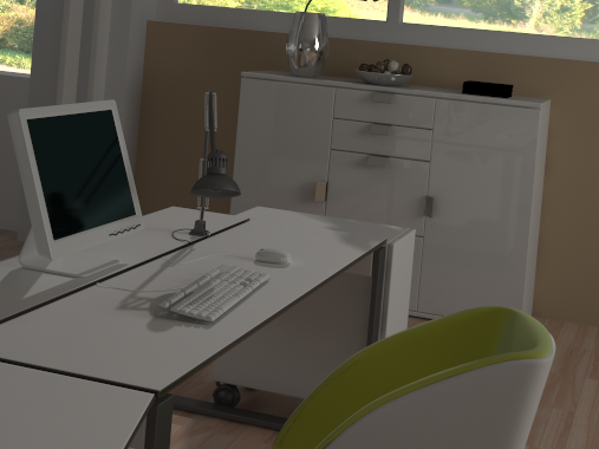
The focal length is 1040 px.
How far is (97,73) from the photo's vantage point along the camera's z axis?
566 cm

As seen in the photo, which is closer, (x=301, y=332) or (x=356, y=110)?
(x=301, y=332)

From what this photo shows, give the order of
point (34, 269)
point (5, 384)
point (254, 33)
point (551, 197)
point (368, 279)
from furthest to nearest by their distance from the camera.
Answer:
point (254, 33) > point (551, 197) > point (368, 279) > point (34, 269) > point (5, 384)

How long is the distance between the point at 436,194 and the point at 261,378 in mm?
1593

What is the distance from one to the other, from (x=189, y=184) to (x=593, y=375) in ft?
8.06

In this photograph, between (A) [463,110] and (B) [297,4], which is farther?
(B) [297,4]

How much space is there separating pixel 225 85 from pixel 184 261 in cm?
281

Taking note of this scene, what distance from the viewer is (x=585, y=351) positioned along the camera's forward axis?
4827mm

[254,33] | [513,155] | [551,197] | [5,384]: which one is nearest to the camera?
[5,384]

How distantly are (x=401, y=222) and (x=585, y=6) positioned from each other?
4.70 ft

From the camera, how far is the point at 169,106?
585 centimetres

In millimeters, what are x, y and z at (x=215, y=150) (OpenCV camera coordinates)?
(-237, -209, 2967)

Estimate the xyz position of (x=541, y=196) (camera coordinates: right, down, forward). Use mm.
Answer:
(1207, -134, 5184)

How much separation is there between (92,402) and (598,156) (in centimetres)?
365

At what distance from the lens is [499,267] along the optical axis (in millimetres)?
4963

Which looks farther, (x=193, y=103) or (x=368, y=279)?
(x=193, y=103)

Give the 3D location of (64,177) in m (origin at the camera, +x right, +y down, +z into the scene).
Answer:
(-0.61, -0.12, 2.76)

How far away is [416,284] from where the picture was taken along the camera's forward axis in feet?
16.8

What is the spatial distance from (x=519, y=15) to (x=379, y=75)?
2.71ft

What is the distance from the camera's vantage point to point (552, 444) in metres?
3.77

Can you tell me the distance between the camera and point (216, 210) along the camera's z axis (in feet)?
19.2

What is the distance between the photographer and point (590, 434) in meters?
3.89

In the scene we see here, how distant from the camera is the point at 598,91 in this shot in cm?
502
